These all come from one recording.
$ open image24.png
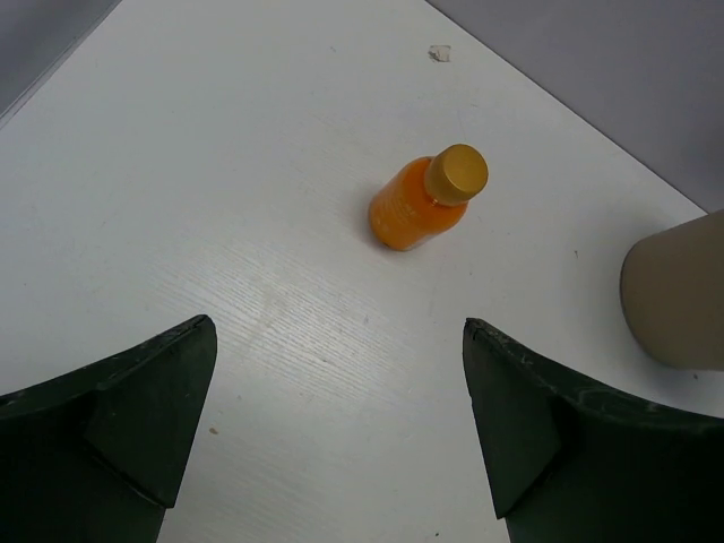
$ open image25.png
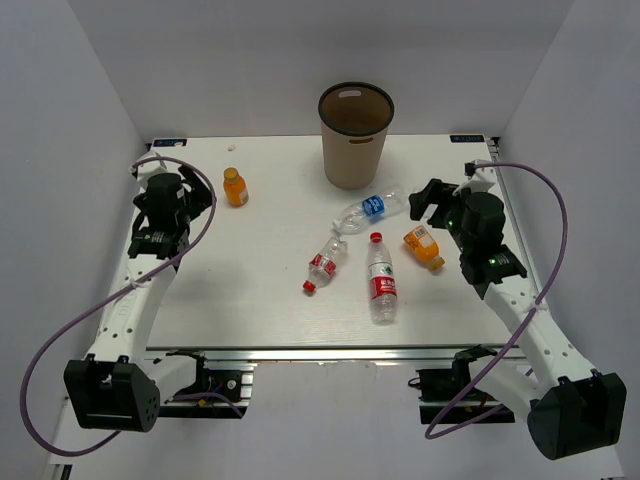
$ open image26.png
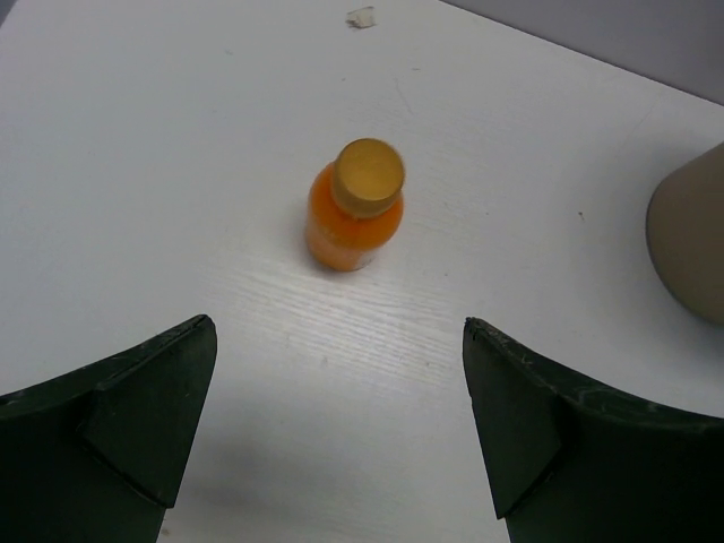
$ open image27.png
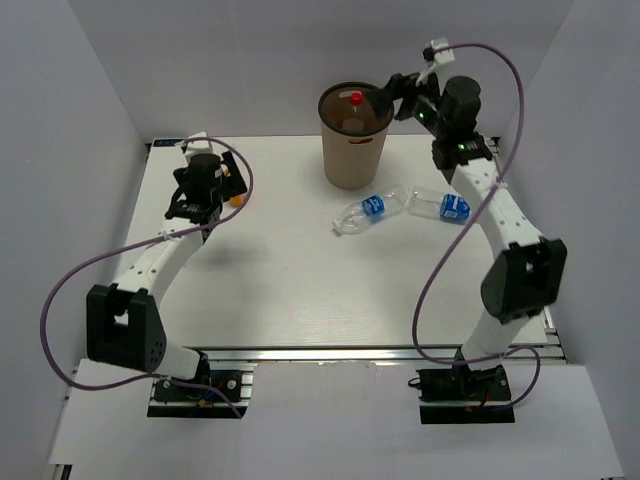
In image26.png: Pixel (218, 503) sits 30.1 cm from the camera.
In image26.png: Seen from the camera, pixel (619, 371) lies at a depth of 36.5 cm.
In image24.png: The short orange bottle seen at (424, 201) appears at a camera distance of 33.8 cm.
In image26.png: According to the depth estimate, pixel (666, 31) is 38.9 cm from the camera.
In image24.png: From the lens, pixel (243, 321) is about 36.0 cm away.
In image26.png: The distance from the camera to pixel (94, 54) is 35.6 cm.
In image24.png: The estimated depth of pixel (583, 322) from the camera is 46.9 cm.
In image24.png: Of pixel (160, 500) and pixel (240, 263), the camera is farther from pixel (240, 263).
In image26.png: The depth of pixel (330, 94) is 38.0 cm.
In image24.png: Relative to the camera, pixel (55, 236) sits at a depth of 32.9 cm.
